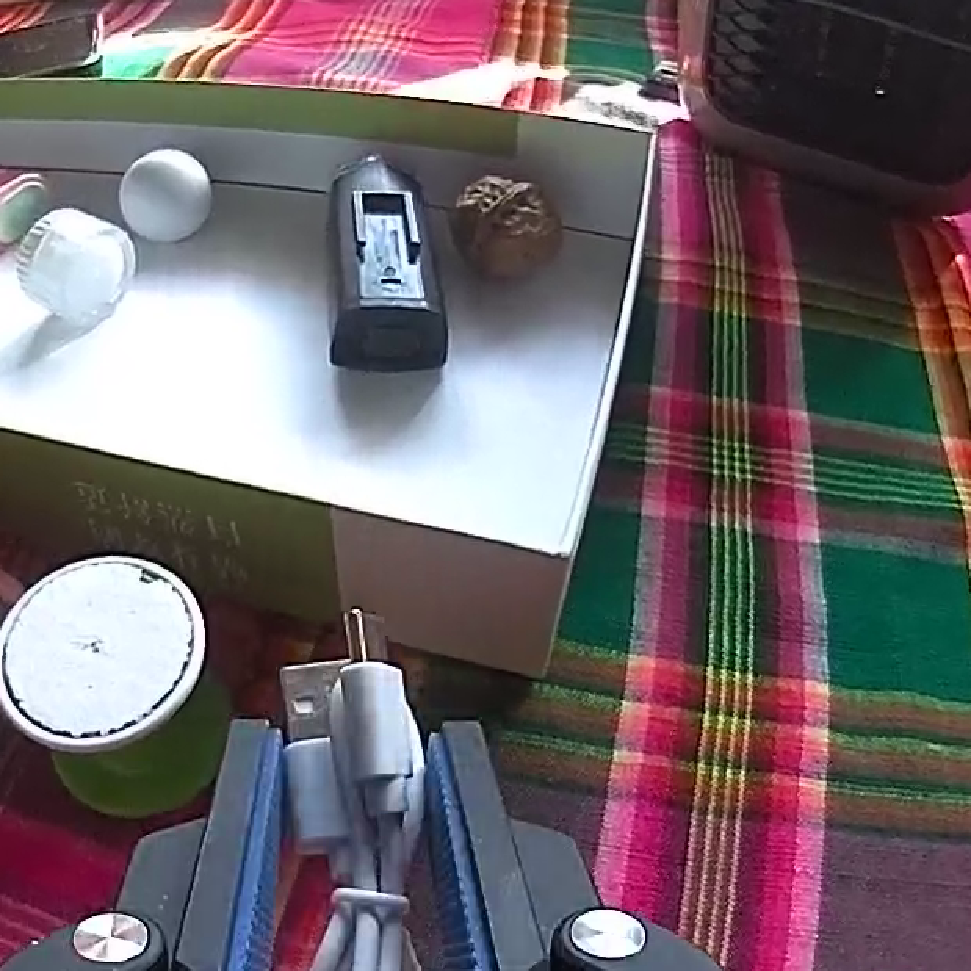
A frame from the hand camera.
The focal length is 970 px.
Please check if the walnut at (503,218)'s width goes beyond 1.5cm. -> Yes
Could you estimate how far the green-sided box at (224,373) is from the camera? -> That's 22.6cm.
